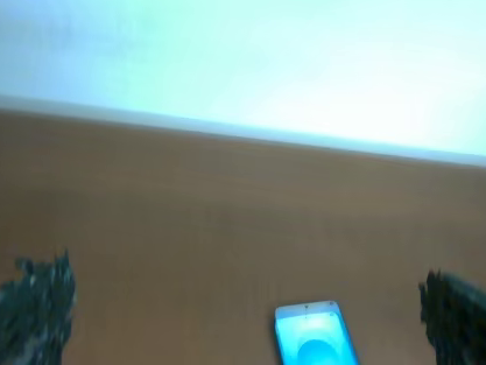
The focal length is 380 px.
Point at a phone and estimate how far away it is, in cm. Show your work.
Pixel: (314, 337)
Endpoints: (276, 332), (347, 332)
Size in pixels = 347 − 276 = 71 px
Actual size ≈ 7.6 cm
Distance from the camera = focal length × actual size / size in pixels = 380 × 7.6 / 71 = 40.7 cm
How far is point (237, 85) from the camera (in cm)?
56.1
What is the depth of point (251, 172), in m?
0.55
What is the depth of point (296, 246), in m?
0.47
